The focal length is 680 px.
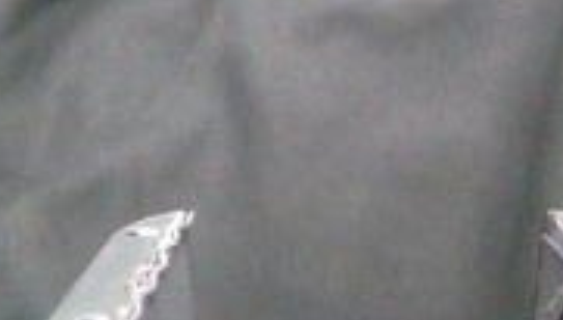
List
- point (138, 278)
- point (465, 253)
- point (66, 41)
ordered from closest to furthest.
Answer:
point (138, 278) < point (465, 253) < point (66, 41)

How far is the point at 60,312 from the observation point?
0.073m

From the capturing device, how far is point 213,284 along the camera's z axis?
14.2 centimetres

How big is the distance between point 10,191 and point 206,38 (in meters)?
0.063

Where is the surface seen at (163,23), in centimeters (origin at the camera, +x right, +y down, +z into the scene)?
(-3.2, -3.7, 19.0)

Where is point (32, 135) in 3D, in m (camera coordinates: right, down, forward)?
(-0.062, -0.006, 0.173)

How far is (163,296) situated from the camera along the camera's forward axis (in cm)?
8.5

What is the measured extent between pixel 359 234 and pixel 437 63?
5.1 cm

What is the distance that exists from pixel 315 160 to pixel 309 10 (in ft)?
0.159

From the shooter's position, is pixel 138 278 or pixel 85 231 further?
pixel 85 231

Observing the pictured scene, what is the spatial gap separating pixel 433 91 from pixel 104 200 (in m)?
0.082

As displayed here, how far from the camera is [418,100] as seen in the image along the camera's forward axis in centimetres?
16.3

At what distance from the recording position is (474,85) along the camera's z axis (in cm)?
16.3

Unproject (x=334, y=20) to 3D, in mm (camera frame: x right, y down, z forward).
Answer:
(14, -36, 182)

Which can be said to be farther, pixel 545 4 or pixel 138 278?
pixel 545 4

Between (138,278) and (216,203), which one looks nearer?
(138,278)

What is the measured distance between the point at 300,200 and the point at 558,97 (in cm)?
6.5

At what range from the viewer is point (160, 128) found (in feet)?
0.554

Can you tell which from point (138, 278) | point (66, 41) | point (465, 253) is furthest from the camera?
point (66, 41)

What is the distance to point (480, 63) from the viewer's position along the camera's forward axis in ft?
0.546

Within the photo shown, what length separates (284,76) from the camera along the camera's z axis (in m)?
0.173

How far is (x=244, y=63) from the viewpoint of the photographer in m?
0.177
